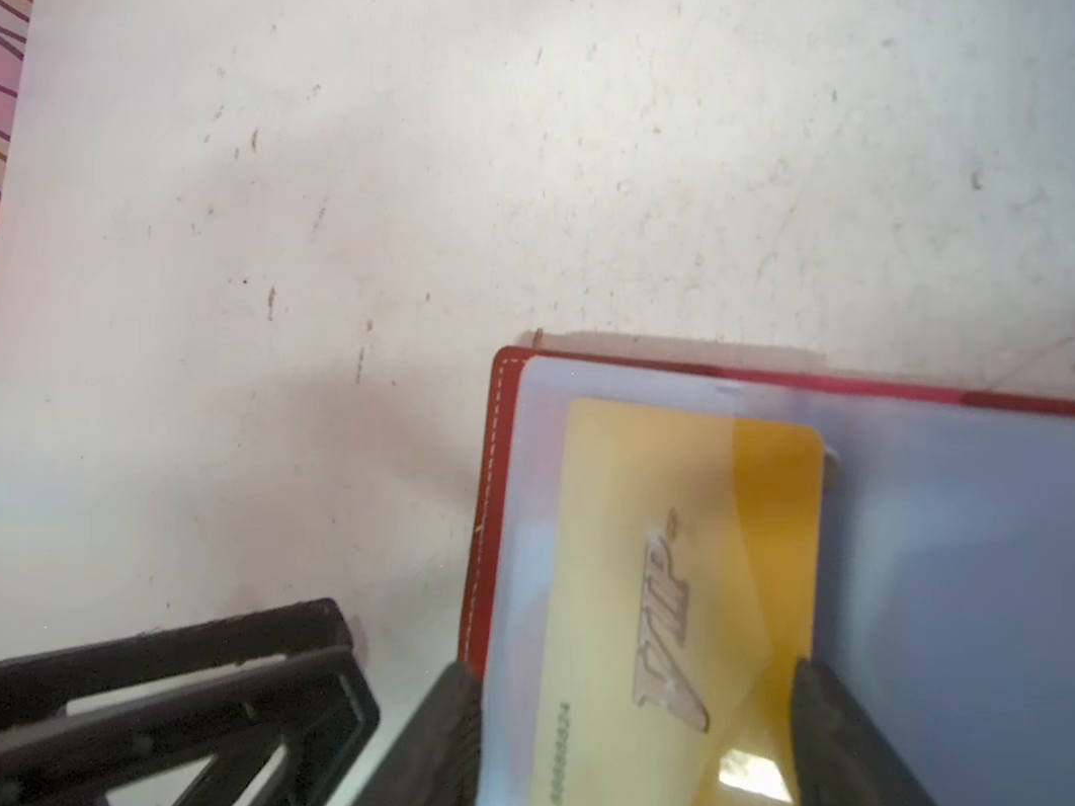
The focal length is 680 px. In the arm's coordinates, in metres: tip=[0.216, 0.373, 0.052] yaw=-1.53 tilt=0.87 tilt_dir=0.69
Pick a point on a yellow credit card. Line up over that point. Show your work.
Yellow credit card: at (690, 496)
Going straight down, the gripper lands at: (714, 651)
Error right in the image ≈ -0.004 m
Error up in the image ≈ 0.024 m
Image right, in the arm's axes = (cos(yaw), sin(yaw)) = (cos(-1.53), sin(-1.53)) = (0.041, -0.999)
Image up, in the arm's axes = (-sin(yaw), cos(yaw)) = (0.999, 0.041)
Move = error right × image right + error up × image up = -0.004 × (0.041, -0.999) + 0.024 × (0.999, 0.041) = (0.024, 0.005) m
Target = tip + move = (0.216, 0.373) + (0.024, 0.005) = (0.240, 0.378) m
Length of the move = √(0.024² + 0.005²) = 0.025 m
Lined up before moving (within 0.02 m)? 0.025 ≥ 0.02, so no
